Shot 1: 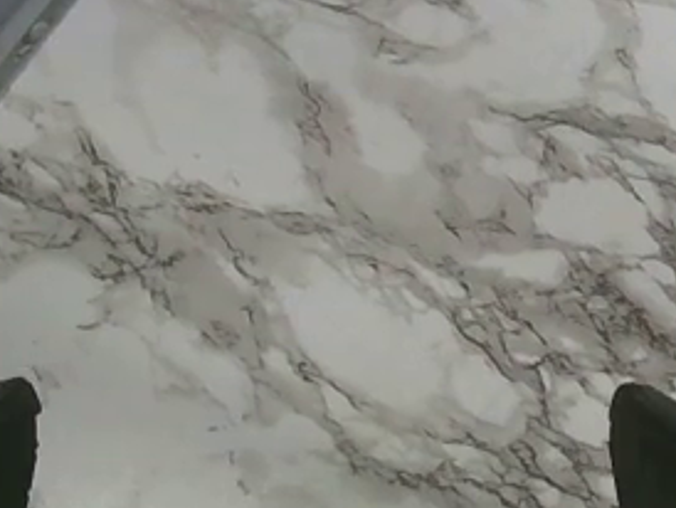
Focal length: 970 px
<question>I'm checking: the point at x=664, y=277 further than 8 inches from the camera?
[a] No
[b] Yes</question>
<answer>b</answer>
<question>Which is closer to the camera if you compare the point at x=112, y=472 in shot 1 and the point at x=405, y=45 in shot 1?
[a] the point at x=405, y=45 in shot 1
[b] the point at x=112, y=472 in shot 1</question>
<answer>b</answer>
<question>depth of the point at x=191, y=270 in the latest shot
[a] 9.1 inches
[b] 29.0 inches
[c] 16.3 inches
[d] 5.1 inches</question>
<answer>c</answer>
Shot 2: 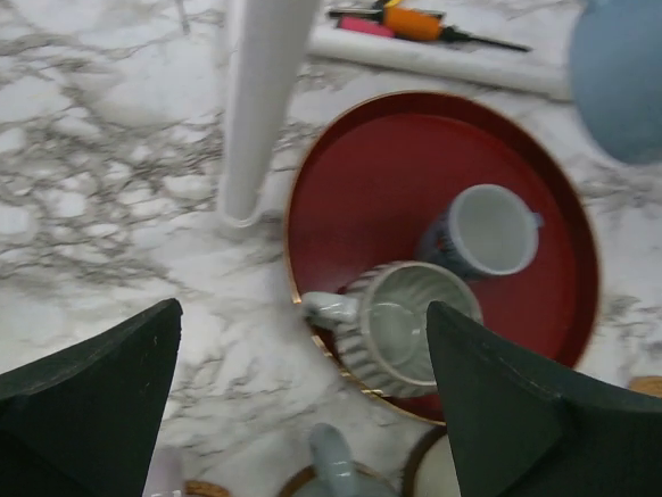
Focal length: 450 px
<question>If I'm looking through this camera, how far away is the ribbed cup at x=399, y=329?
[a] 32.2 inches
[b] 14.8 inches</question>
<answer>b</answer>
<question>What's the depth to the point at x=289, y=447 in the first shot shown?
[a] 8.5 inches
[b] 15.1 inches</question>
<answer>b</answer>
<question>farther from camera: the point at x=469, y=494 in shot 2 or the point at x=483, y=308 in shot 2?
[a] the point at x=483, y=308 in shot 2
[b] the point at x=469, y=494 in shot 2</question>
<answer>a</answer>
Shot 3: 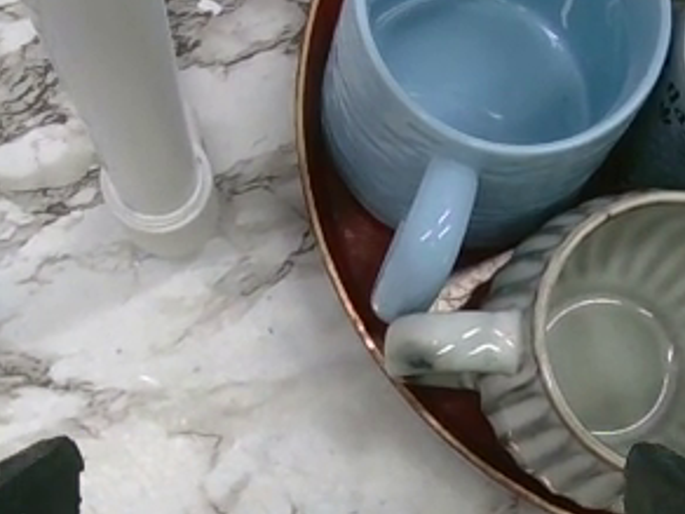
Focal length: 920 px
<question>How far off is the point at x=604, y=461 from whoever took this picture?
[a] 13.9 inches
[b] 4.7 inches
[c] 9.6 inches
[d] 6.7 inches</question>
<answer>c</answer>
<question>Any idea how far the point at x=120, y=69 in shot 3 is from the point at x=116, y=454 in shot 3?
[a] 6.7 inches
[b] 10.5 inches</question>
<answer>a</answer>
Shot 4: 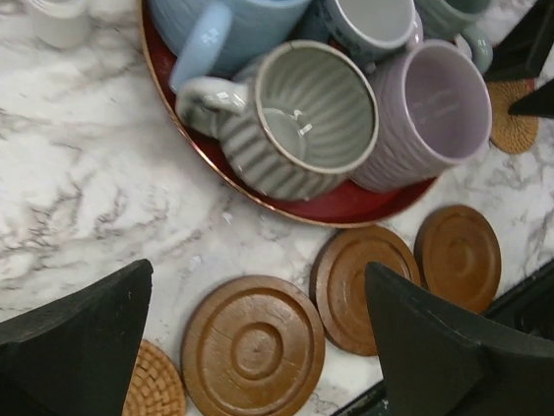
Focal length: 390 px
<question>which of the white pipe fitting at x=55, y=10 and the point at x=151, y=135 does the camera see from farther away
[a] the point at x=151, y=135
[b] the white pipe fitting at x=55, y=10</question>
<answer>a</answer>
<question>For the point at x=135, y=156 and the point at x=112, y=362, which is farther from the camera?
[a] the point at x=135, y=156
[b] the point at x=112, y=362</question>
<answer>a</answer>
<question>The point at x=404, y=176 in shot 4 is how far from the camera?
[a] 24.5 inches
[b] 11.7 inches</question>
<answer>b</answer>
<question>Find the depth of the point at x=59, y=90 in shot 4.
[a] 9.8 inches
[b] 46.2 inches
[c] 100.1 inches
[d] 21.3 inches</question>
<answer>a</answer>
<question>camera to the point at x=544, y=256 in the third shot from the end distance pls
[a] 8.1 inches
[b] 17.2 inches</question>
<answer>b</answer>
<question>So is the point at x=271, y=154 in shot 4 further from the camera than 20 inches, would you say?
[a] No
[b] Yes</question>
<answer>a</answer>
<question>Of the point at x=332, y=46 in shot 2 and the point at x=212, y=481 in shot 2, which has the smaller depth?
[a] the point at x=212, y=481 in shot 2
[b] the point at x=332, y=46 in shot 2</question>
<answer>a</answer>
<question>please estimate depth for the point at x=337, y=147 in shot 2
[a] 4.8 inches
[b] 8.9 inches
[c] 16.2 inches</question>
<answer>c</answer>
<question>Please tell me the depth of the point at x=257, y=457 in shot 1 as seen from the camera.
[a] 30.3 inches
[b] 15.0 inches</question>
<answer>b</answer>
